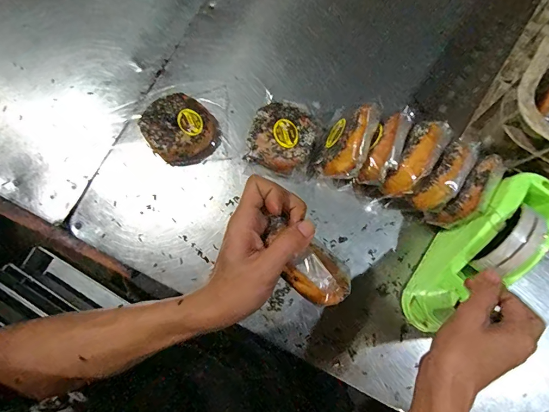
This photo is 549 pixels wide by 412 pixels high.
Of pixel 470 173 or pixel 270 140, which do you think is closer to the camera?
pixel 470 173

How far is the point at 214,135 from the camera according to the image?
0.499 metres

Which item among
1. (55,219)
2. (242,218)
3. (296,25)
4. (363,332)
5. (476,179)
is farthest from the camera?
(296,25)

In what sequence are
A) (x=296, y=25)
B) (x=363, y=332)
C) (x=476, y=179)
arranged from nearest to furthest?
(x=476, y=179)
(x=363, y=332)
(x=296, y=25)

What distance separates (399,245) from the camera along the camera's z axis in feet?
1.538

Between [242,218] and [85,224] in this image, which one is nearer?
[242,218]

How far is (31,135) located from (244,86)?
1.071 feet

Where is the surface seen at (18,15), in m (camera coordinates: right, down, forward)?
(-0.434, -0.323, 0.606)

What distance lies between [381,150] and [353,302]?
0.199 m

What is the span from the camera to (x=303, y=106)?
0.497 m

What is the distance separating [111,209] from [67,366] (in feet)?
0.809

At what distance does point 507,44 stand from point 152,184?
593mm

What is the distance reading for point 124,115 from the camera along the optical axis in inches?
20.47

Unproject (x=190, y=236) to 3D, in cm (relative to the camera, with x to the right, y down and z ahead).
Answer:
(-11.5, 4.2, 48.7)

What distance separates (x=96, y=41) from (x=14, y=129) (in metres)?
0.183

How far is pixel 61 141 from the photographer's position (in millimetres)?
526

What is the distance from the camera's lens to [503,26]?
22.49 inches

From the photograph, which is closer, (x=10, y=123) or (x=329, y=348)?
(x=329, y=348)

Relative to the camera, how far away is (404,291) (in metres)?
0.451

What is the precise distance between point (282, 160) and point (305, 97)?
7.19 inches

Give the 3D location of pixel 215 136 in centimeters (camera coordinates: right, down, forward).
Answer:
(-8.3, -9.8, 50.1)

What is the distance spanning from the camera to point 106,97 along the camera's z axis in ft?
1.765

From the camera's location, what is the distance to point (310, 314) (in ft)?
1.533
